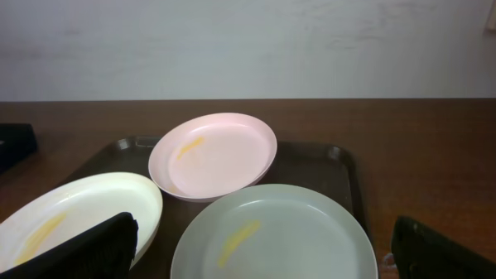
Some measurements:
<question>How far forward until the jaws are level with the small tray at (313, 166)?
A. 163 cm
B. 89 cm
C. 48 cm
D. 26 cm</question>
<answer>D</answer>
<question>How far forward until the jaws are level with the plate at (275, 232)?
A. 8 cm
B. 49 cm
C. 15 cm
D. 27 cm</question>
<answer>C</answer>
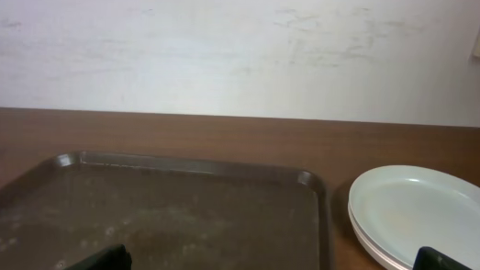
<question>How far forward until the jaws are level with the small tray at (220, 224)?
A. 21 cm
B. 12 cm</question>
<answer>A</answer>
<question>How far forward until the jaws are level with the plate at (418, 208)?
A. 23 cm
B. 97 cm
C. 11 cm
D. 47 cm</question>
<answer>A</answer>
